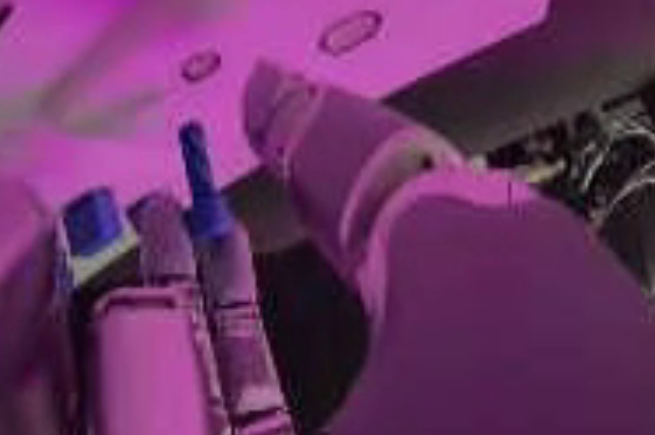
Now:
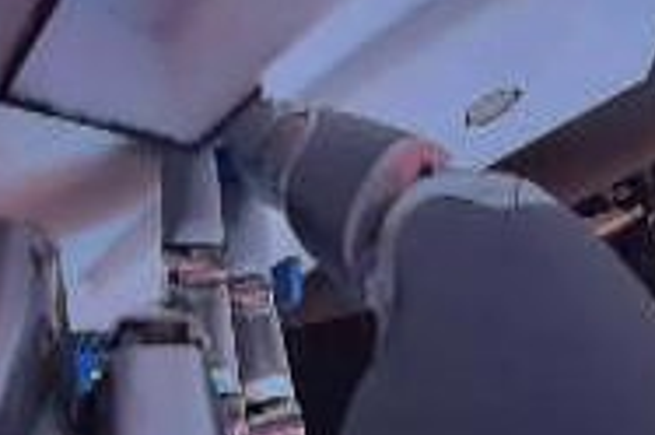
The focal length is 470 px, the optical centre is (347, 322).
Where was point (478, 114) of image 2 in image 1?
[336, 38]
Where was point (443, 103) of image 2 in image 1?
[286, 26]
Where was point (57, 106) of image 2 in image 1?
out of view
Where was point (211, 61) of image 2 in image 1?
out of view
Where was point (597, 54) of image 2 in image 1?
out of view
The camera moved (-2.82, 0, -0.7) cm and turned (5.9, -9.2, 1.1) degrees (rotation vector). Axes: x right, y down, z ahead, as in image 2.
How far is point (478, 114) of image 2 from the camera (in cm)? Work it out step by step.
Match in image 1: (336, 38)
Lens distortion: too large to triangulate
Depth ~ 16.0 cm
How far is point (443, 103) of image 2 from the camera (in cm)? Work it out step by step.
Match in image 1: (286, 26)
Lens distortion: too large to triangulate
Depth ~ 14.1 cm
